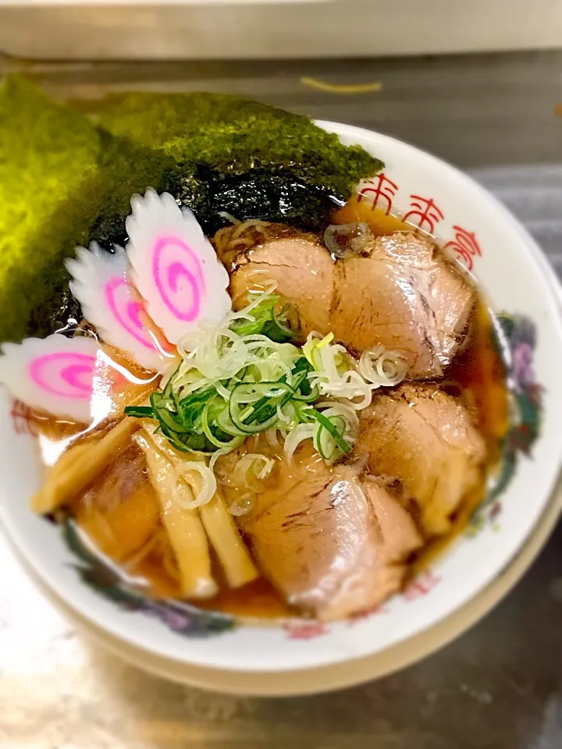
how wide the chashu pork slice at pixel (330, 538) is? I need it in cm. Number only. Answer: 6
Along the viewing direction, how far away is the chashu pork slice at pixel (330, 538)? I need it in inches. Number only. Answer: 14
